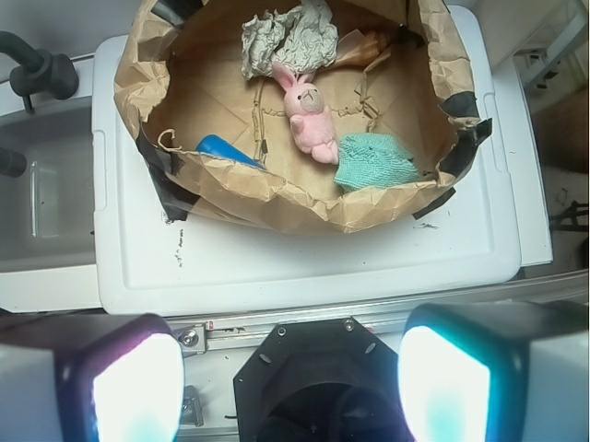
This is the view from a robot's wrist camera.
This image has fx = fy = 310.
(1) Where in the image can you see a blue cloth?
Solution: (372, 161)
